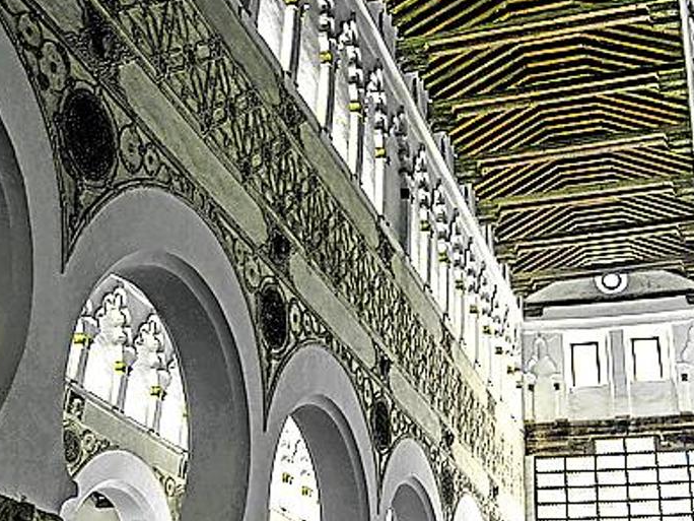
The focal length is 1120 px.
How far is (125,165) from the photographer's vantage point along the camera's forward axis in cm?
498

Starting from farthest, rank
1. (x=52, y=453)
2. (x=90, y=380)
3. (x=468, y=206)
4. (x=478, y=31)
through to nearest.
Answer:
(x=468, y=206) > (x=478, y=31) > (x=90, y=380) > (x=52, y=453)

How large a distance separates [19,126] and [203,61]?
1920 millimetres

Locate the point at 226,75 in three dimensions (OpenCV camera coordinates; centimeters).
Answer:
(-67, -103, 629)

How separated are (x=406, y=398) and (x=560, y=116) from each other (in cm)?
452

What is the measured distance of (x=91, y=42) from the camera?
16.0 feet

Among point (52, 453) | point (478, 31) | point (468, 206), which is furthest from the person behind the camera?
point (468, 206)

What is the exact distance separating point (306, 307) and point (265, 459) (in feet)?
4.36

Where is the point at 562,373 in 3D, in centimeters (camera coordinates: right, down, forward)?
(309, 162, 1597)

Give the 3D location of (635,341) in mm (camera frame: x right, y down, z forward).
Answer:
(4132, 1163, 15947)

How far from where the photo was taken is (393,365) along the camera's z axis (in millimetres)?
9045

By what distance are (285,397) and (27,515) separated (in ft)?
9.04

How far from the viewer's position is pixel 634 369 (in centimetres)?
1579

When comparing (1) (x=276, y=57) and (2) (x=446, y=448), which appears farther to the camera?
(2) (x=446, y=448)

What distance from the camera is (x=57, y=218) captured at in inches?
173

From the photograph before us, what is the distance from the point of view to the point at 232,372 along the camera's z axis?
592 cm

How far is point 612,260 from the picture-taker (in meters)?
15.6

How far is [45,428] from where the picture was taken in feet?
13.7

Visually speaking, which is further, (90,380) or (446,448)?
(446,448)

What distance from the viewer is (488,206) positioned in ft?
44.6

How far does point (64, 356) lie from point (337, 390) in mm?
3382

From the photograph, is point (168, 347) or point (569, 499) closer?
point (168, 347)

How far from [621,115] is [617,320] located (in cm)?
465
